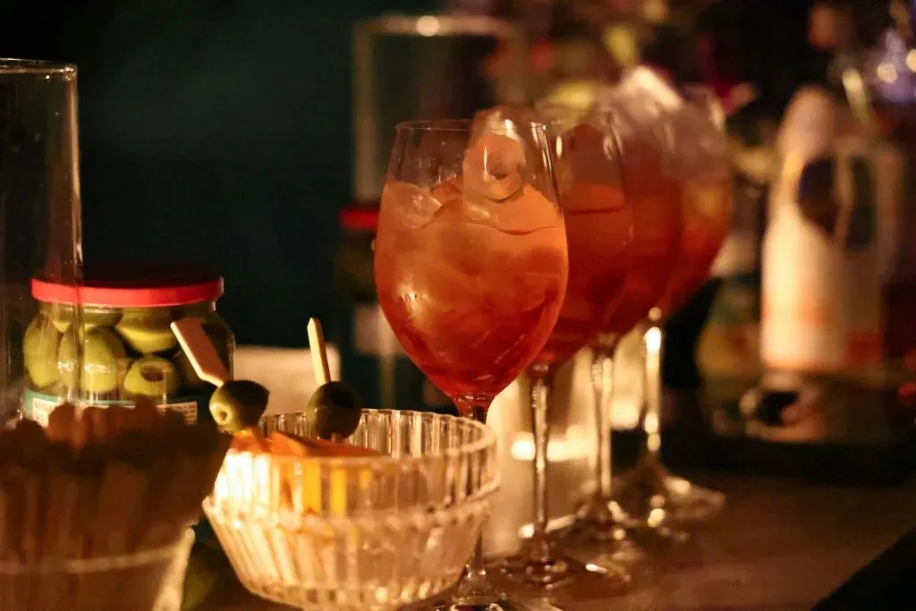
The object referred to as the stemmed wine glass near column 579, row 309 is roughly 23.0 cm long.
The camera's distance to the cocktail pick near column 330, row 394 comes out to 84.3 cm.
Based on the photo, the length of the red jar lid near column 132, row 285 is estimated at 8.5 cm.
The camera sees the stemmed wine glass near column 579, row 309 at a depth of 98.5 cm.
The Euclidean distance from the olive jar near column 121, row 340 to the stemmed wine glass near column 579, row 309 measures 22.6 cm.
